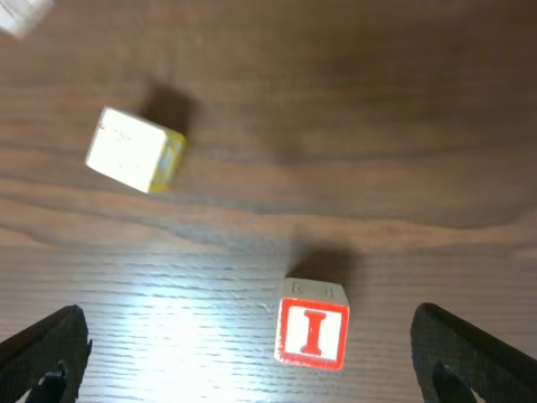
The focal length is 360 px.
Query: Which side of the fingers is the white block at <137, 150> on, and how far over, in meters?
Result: 0.048 m to the left
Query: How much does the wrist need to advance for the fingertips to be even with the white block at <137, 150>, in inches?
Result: 3.3 in
